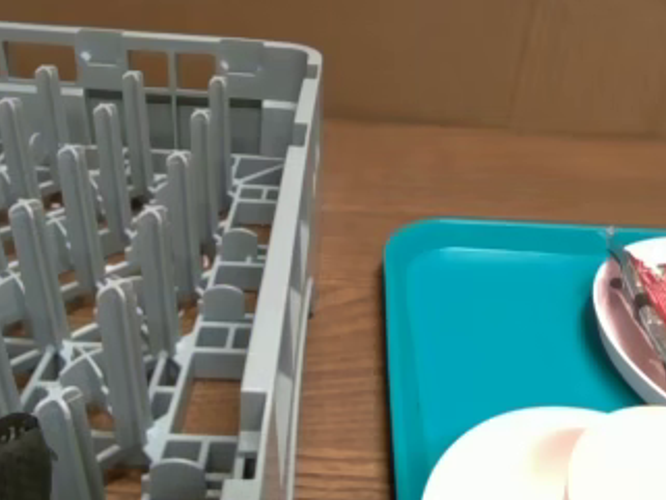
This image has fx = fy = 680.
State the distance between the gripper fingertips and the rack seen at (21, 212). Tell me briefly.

Around 244 millimeters to the rack seen at (21, 212).

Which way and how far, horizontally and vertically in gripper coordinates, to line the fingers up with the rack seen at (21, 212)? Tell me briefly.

The gripper should go 150 millimeters left and 53 millimeters down.

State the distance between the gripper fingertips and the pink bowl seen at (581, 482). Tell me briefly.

Around 116 millimeters to the pink bowl seen at (581, 482).

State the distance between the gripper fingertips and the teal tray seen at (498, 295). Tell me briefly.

Around 318 millimeters to the teal tray seen at (498, 295).

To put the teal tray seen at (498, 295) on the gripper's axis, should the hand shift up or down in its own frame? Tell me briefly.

Go down.

